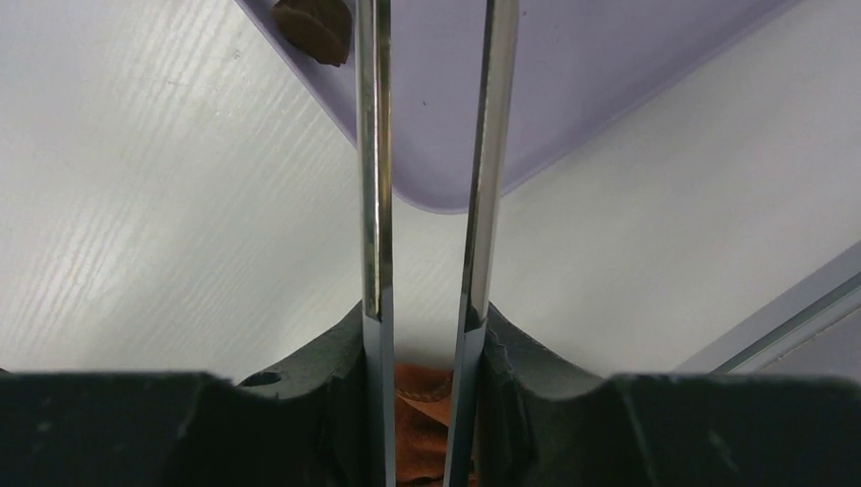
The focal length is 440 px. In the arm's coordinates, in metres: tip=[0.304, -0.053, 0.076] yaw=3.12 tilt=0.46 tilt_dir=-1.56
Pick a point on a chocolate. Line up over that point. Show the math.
Chocolate: pixel (315, 20)
Where the gripper would land: (427, 219)
Error right in the image ≈ -0.039 m
Error up in the image ≈ 0.085 m
Image right, in the arm's axes = (cos(yaw), sin(yaw)) = (cos(3.12), sin(3.12)) = (-1.000, 0.022)
Image up, in the arm's axes = (-sin(yaw), cos(yaw)) = (-0.022, -1.000)
Move = error right × image right + error up × image up = -0.039 × (-1.000, 0.022) + 0.085 × (-0.022, -1.000) = (0.037, -0.086) m
Goal = tip + move = (0.304, -0.053) + (0.037, -0.086) = (0.341, -0.139) m
Distance to move = √(0.037² + (-0.086)²) = 0.094 m
Already lined up (within 0.02 m)? 0.094 ≥ 0.02, so no
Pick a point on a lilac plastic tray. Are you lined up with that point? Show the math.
Lilac plastic tray: pixel (605, 50)
Where the gripper would land: (427, 219)
Error right in the image ≈ 0.071 m
Error up in the image ≈ 0.076 m
Image right, in the arm's axes = (cos(yaw), sin(yaw)) = (cos(3.12), sin(3.12)) = (-1.000, 0.022)
Image up, in the arm's axes = (-sin(yaw), cos(yaw)) = (-0.022, -1.000)
Move = error right × image right + error up × image up = 0.071 × (-1.000, 0.022) + 0.076 × (-0.022, -1.000) = (-0.073, -0.074) m
Goal = tip + move = (0.304, -0.053) + (-0.073, -0.074) = (0.231, -0.127) m
Distance to move = √((-0.073)² + (-0.074)²) = 0.104 m
Lined up (within 0.02 m)? 0.104 ≥ 0.02, so no
